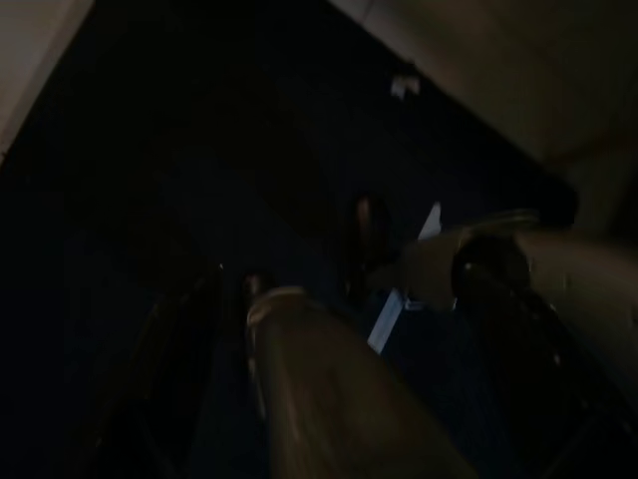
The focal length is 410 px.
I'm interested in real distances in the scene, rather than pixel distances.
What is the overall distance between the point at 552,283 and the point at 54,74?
633 millimetres

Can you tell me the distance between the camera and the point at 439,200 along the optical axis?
2.270ft

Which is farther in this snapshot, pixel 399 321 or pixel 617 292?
pixel 399 321

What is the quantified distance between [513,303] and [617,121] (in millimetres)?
1019

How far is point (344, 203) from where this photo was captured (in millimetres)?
642

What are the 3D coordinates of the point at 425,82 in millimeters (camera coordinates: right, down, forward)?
(175, -264, 679)

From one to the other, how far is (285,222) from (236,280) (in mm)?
116

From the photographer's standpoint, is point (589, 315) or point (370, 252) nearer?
point (589, 315)

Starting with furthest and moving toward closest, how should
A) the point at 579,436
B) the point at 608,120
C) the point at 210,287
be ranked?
the point at 608,120
the point at 210,287
the point at 579,436

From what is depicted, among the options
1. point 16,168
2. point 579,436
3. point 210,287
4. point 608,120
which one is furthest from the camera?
point 608,120

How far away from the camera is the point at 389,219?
0.66 m

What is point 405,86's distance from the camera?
0.67m

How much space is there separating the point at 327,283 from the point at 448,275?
313 millimetres

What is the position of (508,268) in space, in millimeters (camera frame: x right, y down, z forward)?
(142, 24, 304)

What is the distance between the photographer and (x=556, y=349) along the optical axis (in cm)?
7.3

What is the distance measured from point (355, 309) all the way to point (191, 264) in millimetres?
265

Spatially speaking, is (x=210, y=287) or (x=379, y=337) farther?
(x=379, y=337)

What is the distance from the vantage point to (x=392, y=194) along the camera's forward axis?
66.5 centimetres

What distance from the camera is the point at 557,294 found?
25.5cm

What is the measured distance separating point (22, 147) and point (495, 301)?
0.63 m

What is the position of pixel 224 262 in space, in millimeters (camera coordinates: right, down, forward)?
(-145, 38, 599)

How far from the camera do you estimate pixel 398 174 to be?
0.67 meters

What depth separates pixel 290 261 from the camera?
62.1 cm
